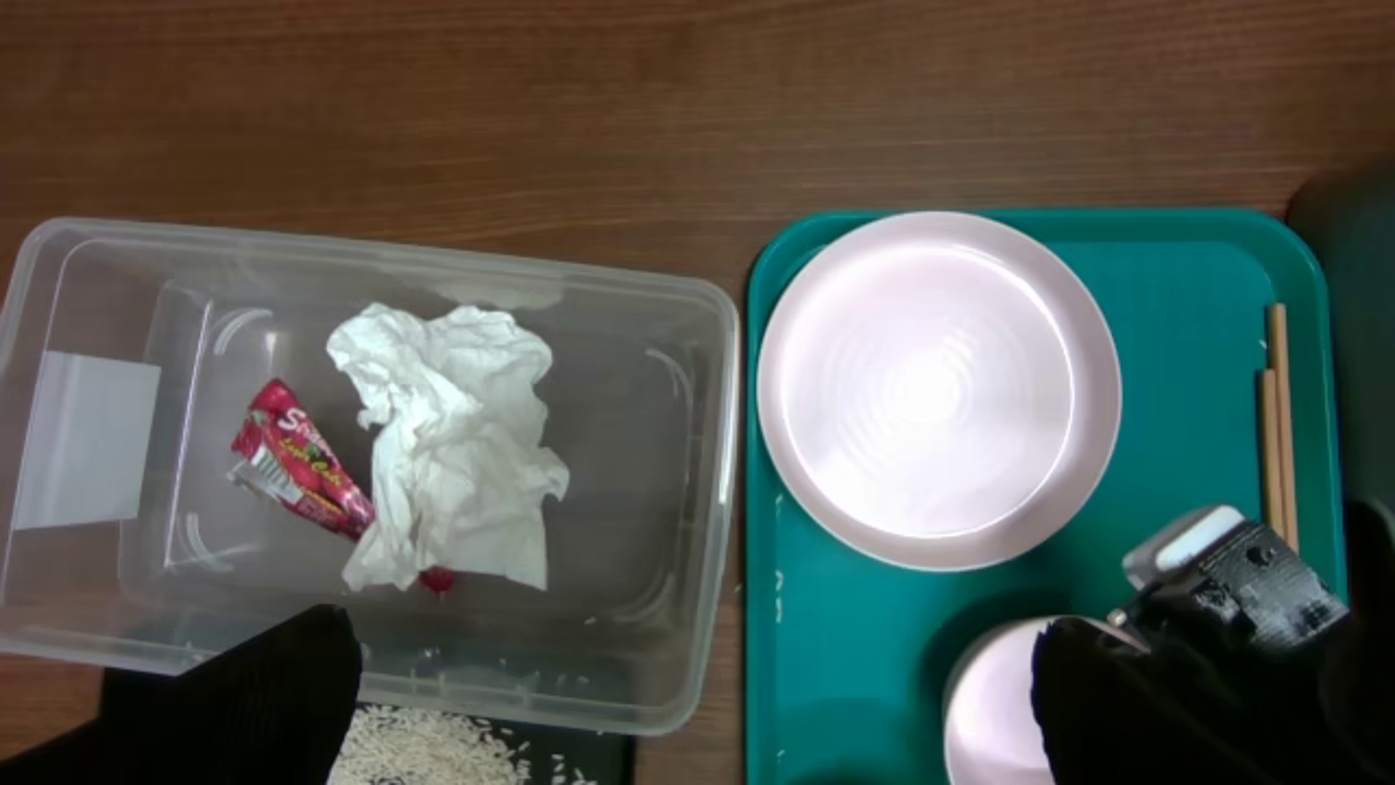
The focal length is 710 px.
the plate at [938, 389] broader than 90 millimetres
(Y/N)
Y
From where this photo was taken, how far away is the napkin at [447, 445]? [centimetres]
32.7 centimetres
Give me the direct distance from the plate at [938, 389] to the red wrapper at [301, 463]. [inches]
13.1 inches
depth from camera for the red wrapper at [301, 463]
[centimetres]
35.1 centimetres
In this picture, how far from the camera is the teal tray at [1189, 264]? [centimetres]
38.7 centimetres
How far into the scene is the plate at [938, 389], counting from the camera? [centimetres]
38.4 centimetres
